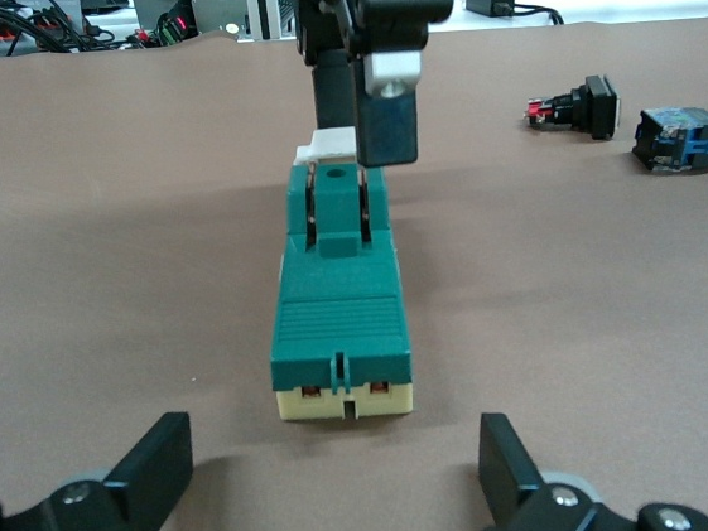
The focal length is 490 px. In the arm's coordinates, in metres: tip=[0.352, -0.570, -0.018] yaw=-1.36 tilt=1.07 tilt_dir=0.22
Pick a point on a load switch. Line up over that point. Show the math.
Load switch: pixel (341, 314)
Going straight down, the gripper lands at: (334, 442)
Offset right in the picture ≈ 0.003 m
Offset up in the picture ≈ 0.021 m
Picture right, in the arm's axes = (cos(yaw), sin(yaw)) = (cos(-1.36), sin(-1.36)) = (0.209, -0.978)
Picture up, in the arm's axes = (-sin(yaw), cos(yaw)) = (0.978, 0.209)
Move = offset right × picture right + offset up × picture up = 0.003 × (0.209, -0.978) + 0.021 × (0.978, 0.209) = (0.021, 0.001) m
Goal = tip + move = (0.352, -0.570) + (0.021, 0.001) = (0.373, -0.569) m
Length of the move = √(0.021² + 0.001²) = 0.021 m
Lined up already (within 0.02 m)? 0.021 ≥ 0.02, so no
